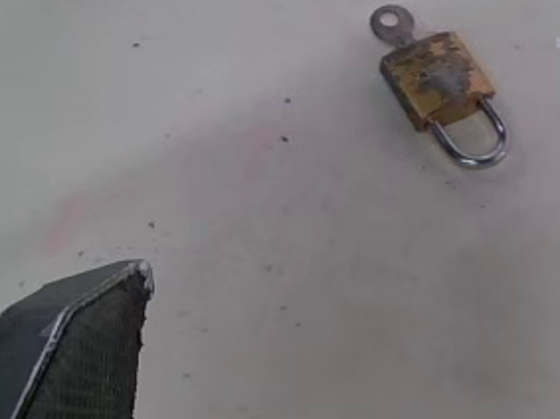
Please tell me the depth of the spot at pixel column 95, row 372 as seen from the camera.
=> 8.0 cm
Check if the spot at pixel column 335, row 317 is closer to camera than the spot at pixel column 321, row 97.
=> yep
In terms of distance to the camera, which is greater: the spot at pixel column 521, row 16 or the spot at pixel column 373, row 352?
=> the spot at pixel column 521, row 16
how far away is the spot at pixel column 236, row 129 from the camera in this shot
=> 21.4 cm
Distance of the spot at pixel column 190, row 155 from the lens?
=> 21.0 cm
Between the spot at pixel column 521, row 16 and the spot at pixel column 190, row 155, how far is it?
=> 10.6 cm
